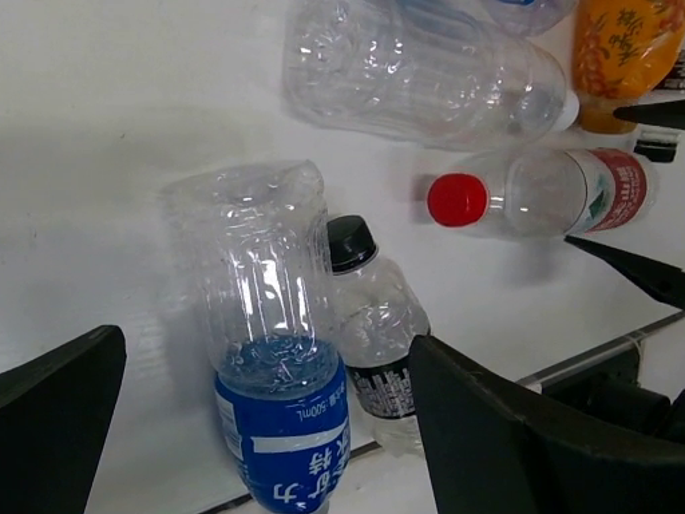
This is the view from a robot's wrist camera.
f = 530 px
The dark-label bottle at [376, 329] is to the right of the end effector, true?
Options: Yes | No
Yes
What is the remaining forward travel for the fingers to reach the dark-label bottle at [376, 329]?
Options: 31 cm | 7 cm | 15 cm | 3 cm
7 cm
